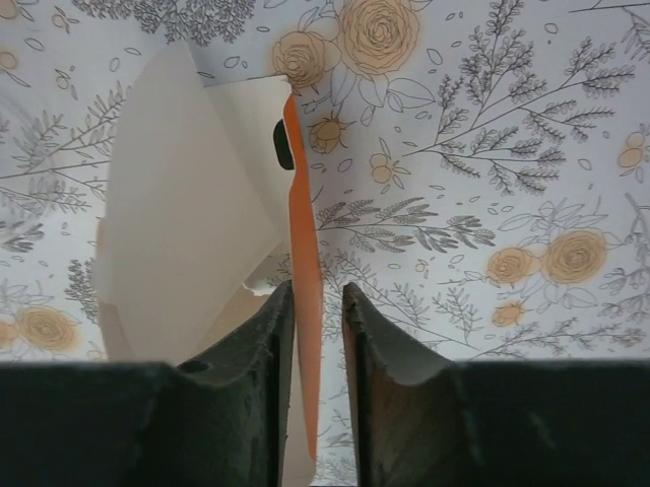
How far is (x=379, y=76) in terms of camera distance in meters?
0.202

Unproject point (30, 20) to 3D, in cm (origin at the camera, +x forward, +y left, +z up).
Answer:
(19.1, 14.2, 10.9)

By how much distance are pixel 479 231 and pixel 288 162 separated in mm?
122

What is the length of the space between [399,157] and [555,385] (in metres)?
0.199

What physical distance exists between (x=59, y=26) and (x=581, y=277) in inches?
12.98

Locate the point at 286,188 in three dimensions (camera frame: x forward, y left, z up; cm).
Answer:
(22.7, 2.1, 3.2)

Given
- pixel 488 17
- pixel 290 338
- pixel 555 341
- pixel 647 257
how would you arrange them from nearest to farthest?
pixel 290 338 < pixel 488 17 < pixel 647 257 < pixel 555 341

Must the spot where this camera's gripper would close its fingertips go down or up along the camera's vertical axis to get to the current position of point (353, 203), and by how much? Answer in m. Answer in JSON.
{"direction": "up", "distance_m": 0.042}

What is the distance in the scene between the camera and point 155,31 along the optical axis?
19.3 centimetres

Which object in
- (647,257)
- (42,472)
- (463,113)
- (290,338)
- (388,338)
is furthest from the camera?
(647,257)

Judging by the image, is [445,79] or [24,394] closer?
[24,394]

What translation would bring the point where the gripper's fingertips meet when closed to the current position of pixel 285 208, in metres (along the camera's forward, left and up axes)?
(0.083, 0.020, 0.039)

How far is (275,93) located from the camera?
20.5 centimetres

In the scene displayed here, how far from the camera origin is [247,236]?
8.73 inches

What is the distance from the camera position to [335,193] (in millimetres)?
231

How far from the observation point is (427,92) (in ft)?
0.676

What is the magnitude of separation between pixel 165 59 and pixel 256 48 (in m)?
0.047

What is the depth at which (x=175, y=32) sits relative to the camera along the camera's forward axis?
0.194m

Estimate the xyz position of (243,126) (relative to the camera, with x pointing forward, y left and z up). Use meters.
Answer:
(0.213, 0.043, 0.064)

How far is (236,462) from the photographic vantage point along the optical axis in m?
0.064

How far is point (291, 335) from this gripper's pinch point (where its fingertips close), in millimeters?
19

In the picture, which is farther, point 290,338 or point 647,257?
point 647,257

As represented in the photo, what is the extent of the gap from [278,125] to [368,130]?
0.048 metres

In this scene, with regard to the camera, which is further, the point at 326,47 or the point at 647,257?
the point at 647,257

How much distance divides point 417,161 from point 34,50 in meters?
0.206

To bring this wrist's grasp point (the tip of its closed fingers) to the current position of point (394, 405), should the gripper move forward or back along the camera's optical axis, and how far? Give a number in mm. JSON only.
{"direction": "back", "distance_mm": 93}

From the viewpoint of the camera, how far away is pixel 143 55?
0.198m
